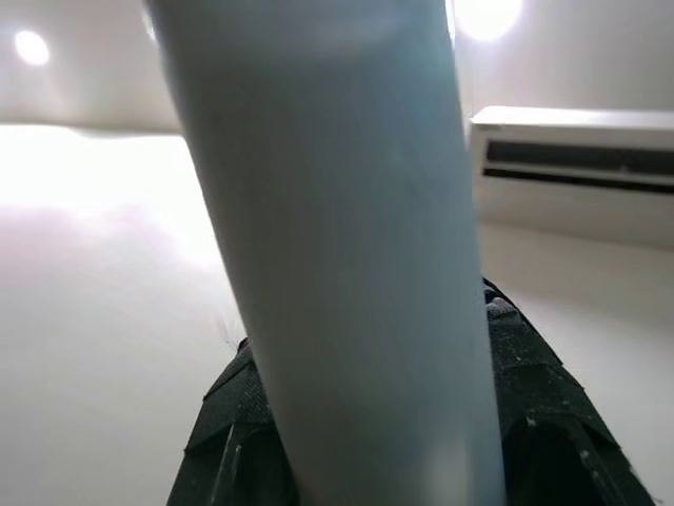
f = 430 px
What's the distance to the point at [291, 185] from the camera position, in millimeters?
62 mm, roughly.
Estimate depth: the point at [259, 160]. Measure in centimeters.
I'd estimate 6.1 cm.
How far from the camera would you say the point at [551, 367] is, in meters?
0.063 m.
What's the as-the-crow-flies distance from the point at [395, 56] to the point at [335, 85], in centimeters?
I get 1.0 cm.
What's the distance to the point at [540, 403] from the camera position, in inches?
Roughly 2.4 in.
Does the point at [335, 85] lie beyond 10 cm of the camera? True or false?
false
